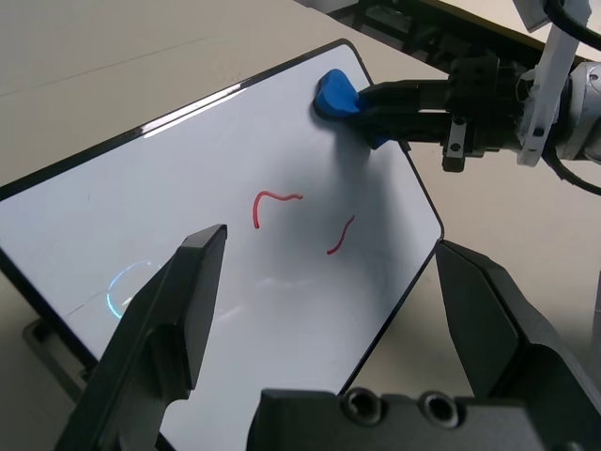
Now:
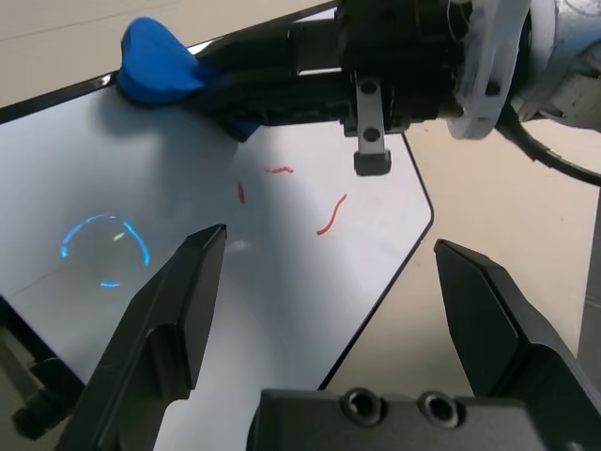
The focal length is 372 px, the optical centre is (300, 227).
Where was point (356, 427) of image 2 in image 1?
on the gripper
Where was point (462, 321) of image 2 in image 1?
on the gripper
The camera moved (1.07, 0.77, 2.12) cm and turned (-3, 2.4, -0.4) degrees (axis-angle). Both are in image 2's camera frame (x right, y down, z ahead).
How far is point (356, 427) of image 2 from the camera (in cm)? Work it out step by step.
Match in image 1: it moves with the camera, so can't triangulate
Depth by eye: about 5.5 cm
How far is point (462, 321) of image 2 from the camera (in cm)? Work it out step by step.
Match in image 1: it moves with the camera, so can't triangulate
Depth by eye: about 10.7 cm
